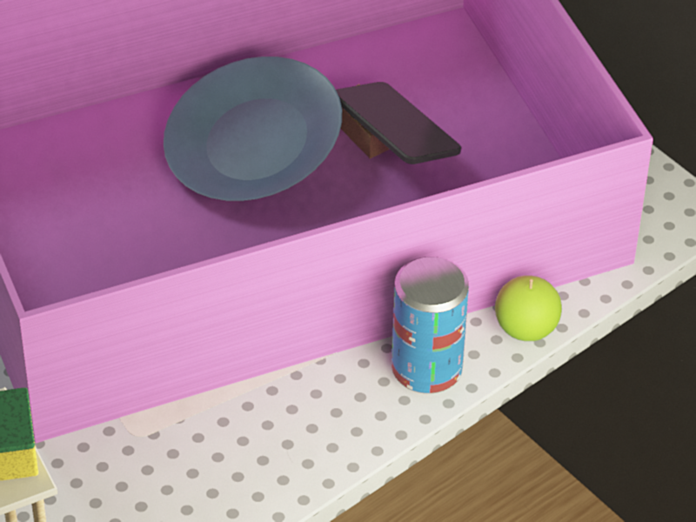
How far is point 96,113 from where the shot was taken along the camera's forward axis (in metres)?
2.497

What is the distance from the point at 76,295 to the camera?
2332 millimetres

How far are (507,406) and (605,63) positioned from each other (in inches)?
28.39

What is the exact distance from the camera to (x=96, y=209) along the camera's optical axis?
240.7cm

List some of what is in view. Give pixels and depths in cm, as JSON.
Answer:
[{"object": "plate", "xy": [252, 128], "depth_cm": 246.1}]

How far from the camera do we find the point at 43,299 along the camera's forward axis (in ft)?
7.636

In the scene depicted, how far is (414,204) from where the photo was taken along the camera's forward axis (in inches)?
86.12

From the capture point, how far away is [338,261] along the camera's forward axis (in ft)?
7.214

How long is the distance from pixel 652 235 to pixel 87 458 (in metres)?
0.599

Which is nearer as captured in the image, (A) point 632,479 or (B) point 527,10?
(B) point 527,10

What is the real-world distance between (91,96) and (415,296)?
0.492 meters

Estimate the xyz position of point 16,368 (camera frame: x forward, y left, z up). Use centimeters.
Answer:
(219.7, 29.5, -9.6)

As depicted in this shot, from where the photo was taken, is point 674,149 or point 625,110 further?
point 674,149

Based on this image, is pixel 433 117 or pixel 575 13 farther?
pixel 575 13

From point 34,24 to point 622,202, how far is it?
0.596m

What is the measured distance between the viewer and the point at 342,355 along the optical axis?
2.290 m

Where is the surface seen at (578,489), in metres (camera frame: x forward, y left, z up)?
(3.311, -0.310, -0.307)

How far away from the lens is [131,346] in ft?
7.126
